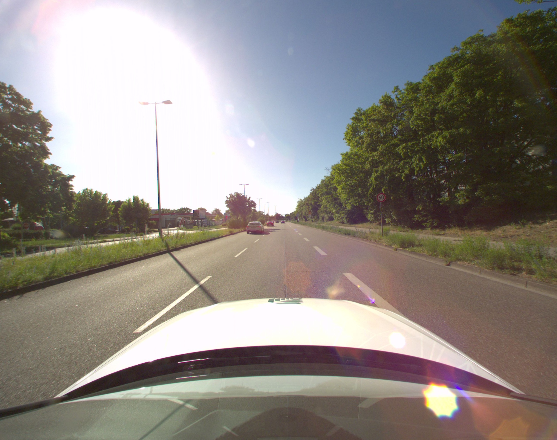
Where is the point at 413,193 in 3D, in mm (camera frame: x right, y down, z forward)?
(12156, -2285, 19368)

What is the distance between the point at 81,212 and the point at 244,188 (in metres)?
29.0

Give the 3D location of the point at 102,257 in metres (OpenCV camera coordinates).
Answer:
(-6.41, 1.36, 7.43)

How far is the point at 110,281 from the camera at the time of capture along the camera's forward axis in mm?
5500

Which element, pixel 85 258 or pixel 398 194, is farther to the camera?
pixel 398 194

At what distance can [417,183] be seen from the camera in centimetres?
1429

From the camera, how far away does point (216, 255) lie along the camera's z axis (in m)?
9.51

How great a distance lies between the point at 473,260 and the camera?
5.98m

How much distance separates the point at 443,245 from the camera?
8011 mm

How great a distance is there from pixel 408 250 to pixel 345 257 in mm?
2767

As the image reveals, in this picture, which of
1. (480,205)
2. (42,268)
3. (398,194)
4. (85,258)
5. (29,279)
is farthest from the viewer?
(398,194)

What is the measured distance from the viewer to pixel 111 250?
28.5ft

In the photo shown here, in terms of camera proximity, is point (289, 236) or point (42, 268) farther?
point (289, 236)

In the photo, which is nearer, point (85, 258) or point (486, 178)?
point (85, 258)

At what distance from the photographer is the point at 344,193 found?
75.0 feet

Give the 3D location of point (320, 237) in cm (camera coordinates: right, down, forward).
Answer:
(324, 158, 1749)

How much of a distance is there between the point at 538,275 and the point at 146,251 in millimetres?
12589

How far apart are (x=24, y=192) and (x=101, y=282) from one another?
882 inches

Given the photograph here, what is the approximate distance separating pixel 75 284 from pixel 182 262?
3.05 meters

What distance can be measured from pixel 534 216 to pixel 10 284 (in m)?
19.1

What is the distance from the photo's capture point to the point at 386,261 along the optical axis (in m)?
7.32

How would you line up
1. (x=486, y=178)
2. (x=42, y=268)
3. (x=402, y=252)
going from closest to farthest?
(x=42, y=268) < (x=402, y=252) < (x=486, y=178)

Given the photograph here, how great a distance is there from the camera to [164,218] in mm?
72436
